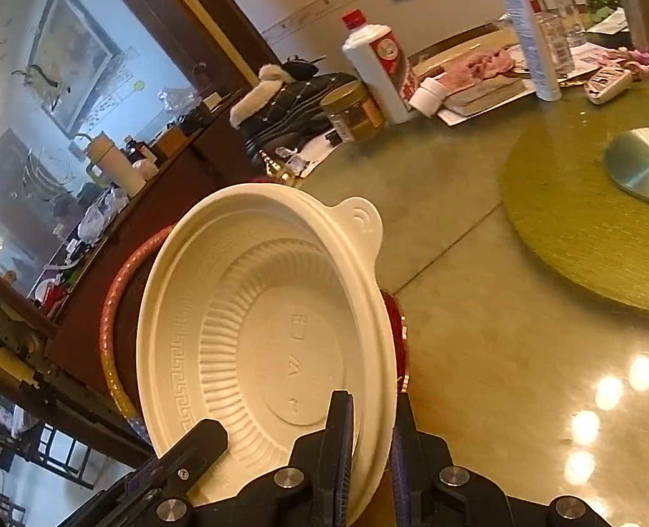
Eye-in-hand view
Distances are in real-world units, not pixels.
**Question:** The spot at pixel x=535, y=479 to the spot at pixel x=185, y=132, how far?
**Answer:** around 154 cm

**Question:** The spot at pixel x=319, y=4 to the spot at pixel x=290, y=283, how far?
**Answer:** around 190 cm

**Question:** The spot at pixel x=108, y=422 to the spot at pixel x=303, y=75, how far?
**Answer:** around 116 cm

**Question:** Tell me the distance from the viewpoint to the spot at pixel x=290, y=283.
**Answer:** around 18 cm

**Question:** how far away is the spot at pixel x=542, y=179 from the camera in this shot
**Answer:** around 32 cm

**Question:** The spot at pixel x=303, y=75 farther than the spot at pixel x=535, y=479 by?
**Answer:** around 53 cm

